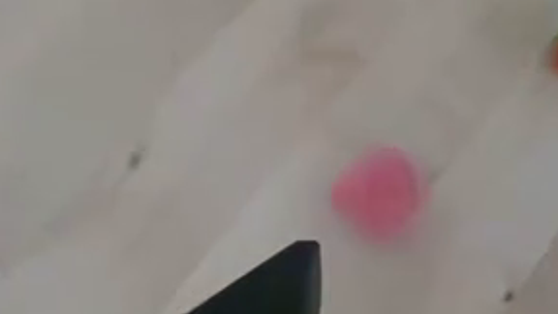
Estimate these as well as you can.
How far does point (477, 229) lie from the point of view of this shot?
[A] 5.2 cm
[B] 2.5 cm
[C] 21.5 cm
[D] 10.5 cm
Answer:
C
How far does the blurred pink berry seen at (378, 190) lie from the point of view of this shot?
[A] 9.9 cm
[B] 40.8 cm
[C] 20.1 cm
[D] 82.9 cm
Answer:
C
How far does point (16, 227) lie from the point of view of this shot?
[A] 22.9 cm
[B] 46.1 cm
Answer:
A
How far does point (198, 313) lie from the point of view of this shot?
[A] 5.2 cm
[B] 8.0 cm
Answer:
B
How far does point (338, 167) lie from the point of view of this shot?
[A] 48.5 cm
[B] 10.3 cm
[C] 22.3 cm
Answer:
C
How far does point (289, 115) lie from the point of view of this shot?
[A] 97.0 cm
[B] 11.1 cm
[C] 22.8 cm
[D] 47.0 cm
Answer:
C
